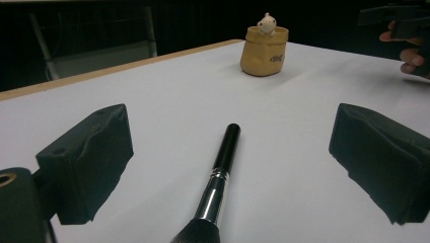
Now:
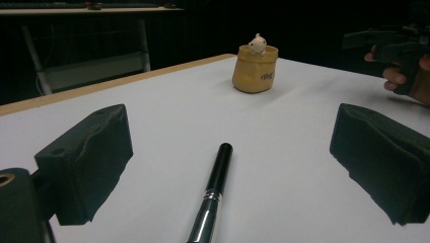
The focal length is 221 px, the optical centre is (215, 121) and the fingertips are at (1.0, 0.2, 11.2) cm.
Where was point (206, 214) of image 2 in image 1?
[213, 192]
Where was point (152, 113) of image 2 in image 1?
[158, 97]
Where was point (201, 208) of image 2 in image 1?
[207, 187]
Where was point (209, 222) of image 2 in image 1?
[216, 200]
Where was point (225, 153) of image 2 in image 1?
[233, 133]
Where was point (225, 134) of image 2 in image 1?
[232, 117]
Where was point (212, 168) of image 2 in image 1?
[219, 150]
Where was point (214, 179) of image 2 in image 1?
[221, 158]
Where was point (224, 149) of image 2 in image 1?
[232, 129]
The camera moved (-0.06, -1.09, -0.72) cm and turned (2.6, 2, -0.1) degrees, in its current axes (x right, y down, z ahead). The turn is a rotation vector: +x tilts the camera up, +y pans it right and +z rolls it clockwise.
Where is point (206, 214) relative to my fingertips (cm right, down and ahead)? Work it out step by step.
Match in image 1: (213, 192)
Lens distortion: small
With the camera's turn undone = (213, 192) rotated by (-2.6, -2, 0.1) degrees = (205, 203)
Parallax in y = 203 − 214 = -11 px
Pixels from centre = 203 − 121 = 82 px
Depth = (focal length × move down − pixels from centre × move ahead) ÷ parallax = (221 × (-1.09) − 82 × (-0.72)) ÷ (-11) = (-240.89 − (-59.04)) ÷ (-11) = -181.85 ÷ (-11) = 16.5 cm
Right of the camera = (x − centre x) × depth ÷ focal length = (206 − 215) × 16.5 ÷ 221 = -0.7 cm
Down from the camera = (y − centre y) × depth ÷ focal length = (214 − 121) × 16.5 ÷ 221 = 6.9 cm
Offset = (right, down, depth) − fingertips = (-0.7, 6.9, 16.5) − (1.0, 0.2, 11.2) = (-1.7, 6.7, 5.3) cm
Is that point where the fingertips would close? no
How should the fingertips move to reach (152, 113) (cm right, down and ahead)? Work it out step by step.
Match in image 1: (158, 97)
Lens distortion: small
With the camera's turn undone = (158, 97) rotated by (-2.6, -2, 0.1) degrees = (150, 107)
Parallax in y = 107 − 113 = -6 px, too small to triangulate
Estimated depth ≈ 34.8 cm
Right of the camera = (x − centre x) × depth ÷ focal length = (152 − 215) × 34.8 ÷ 221 = -9.9 cm
Down from the camera = (y − centre y) × depth ÷ focal length = (113 − 121) × 34.8 ÷ 221 = -1.3 cm
Offset = (right, down, depth) − fingertips = (-9.9, -1.3, 34.8) − (1.0, 0.2, 11.2) = (-10.9, -1.5, 23.6) cm
Is that point where the fingertips would close? no
